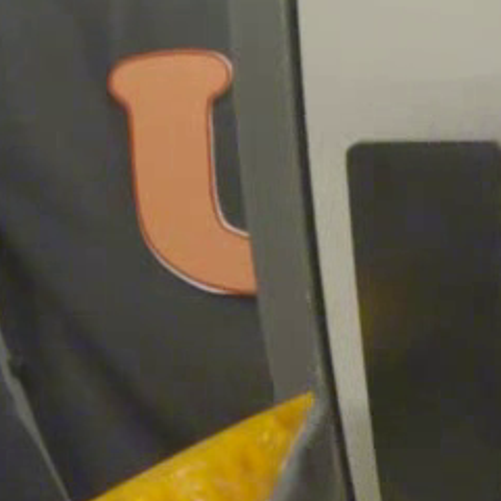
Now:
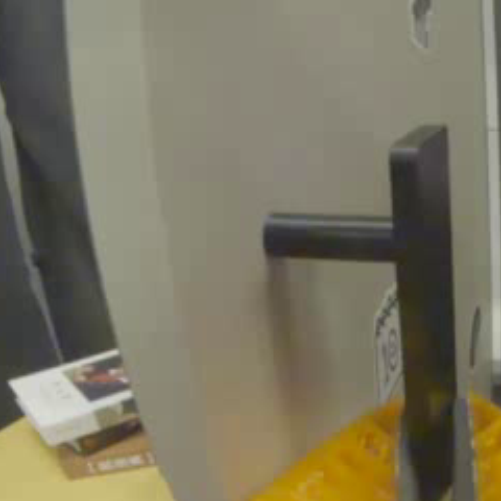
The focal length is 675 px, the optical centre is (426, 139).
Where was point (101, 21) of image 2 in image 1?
moved
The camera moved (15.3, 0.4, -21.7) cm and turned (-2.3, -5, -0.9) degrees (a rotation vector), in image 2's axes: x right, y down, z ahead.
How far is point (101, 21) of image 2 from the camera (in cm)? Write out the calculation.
Same point in image 1: it moved, so can't triangulate
Estimated depth ≈ 9.6 cm
